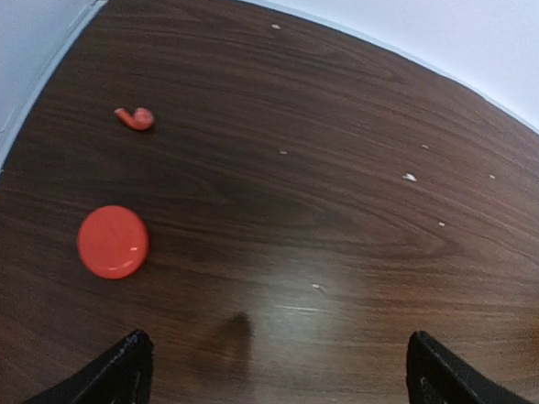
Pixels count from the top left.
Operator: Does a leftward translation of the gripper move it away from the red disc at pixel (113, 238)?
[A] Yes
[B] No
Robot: [B] No
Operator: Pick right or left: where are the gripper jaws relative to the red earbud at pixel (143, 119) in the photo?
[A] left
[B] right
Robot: [B] right
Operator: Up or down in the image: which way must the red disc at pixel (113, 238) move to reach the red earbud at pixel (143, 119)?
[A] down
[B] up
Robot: [B] up
